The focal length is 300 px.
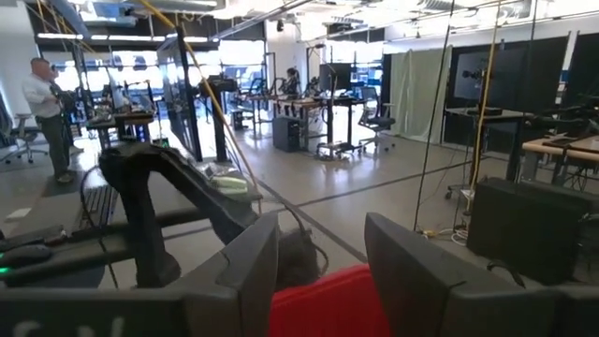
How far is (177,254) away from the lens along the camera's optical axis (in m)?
2.471

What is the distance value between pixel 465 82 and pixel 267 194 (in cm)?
233.5

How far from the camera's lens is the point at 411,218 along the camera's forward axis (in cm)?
287.1

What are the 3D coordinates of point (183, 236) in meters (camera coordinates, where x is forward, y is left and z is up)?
(2.738, 1.028, -0.598)

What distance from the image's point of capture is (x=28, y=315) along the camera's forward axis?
0.034m

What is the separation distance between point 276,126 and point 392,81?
224.1cm

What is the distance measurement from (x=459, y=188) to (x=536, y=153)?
3.103ft

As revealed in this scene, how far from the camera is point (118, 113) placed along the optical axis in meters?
3.592

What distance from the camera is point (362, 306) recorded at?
21.03 inches

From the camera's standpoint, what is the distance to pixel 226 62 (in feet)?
18.098

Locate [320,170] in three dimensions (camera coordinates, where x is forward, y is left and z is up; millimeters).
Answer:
(4255, -329, -5)

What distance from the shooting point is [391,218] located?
2890 millimetres

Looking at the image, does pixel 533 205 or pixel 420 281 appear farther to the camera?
pixel 533 205

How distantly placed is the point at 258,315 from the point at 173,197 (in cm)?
101.9

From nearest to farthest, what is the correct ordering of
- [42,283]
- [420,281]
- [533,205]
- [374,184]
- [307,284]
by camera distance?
[420,281]
[307,284]
[42,283]
[533,205]
[374,184]

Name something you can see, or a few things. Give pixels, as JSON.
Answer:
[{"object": "person", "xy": [47, 103]}]

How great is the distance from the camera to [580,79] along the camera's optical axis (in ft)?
8.582
